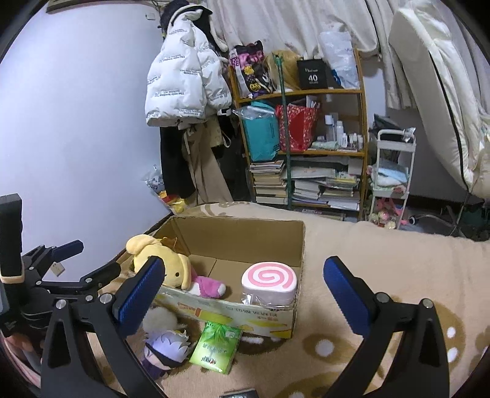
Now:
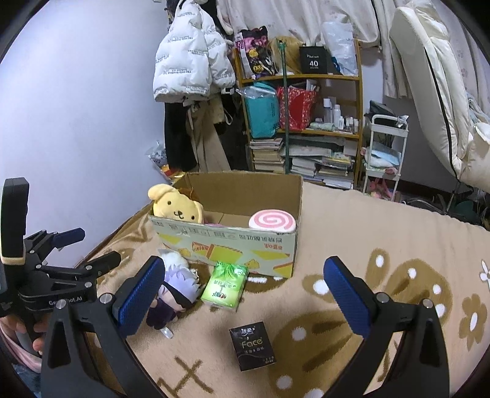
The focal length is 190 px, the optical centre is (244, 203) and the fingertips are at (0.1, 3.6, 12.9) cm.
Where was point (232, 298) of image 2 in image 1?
[222, 363]
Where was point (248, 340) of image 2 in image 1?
out of view
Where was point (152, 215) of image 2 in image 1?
[131, 272]
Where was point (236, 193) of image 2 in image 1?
[229, 239]
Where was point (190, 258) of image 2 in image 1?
[179, 313]
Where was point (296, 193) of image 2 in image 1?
[297, 241]
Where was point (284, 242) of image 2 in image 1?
[279, 316]
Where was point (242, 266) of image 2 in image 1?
[234, 328]
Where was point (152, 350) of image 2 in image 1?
out of view
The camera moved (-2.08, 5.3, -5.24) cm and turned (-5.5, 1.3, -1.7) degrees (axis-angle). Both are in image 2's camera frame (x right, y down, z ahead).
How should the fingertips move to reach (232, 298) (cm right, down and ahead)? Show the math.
Same point in image 1: (222, 363)
Lens distortion: too large to triangulate
Estimated depth ≈ 24.9 cm
Right of the camera ≈ -1.7 cm
Down from the camera ≈ 13.7 cm
Offset = (right, down, depth) - fingertips = (-1.7, 13.7, 24.9) - (0.1, 3.6, 12.9) = (-1.8, 10.1, 12.0) cm
Between the fingers? no
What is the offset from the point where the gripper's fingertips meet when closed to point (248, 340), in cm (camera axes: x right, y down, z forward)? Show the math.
Same point in image 1: out of view, so can't triangulate
Estimated depth ≈ 19.5 cm
Right of the camera ≈ 0.6 cm
Down from the camera ≈ 17.5 cm
Offset = (right, down, depth) - fingertips = (0.6, 17.5, 19.5) - (0.1, 3.6, 12.9) = (0.5, 13.9, 6.6) cm
Between the fingers? no
